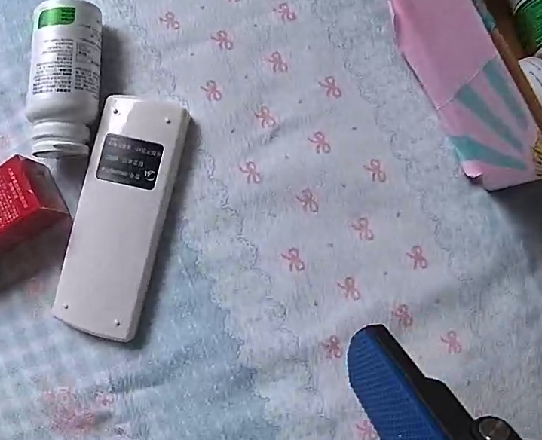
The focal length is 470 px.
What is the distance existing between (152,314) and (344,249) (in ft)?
0.42

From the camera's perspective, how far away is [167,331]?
28.5 cm

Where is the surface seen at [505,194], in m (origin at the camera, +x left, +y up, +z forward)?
(-0.163, 0.015, 0.288)

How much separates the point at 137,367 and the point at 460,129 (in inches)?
10.17

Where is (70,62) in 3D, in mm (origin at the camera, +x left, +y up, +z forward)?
(122, 100, 259)

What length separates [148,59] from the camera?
0.30 metres

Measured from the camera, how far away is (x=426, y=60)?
27.7 cm

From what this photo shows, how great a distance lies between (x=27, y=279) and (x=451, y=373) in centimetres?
29.2

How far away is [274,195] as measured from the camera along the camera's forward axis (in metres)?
0.29

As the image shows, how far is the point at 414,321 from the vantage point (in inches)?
11.08

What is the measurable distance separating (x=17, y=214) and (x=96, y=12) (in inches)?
5.76

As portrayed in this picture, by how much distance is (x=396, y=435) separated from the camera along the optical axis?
9.4cm

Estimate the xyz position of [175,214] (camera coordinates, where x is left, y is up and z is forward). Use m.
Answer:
(0.061, 0.004, 0.292)

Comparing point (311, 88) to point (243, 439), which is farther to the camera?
point (311, 88)

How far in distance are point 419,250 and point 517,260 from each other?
7.4 centimetres

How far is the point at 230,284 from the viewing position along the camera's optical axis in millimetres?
288

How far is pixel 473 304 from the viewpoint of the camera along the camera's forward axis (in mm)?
280

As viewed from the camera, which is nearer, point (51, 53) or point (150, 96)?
point (51, 53)

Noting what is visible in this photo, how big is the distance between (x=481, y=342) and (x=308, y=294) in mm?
123

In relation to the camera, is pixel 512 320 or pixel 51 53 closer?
pixel 51 53

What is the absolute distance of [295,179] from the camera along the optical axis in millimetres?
293
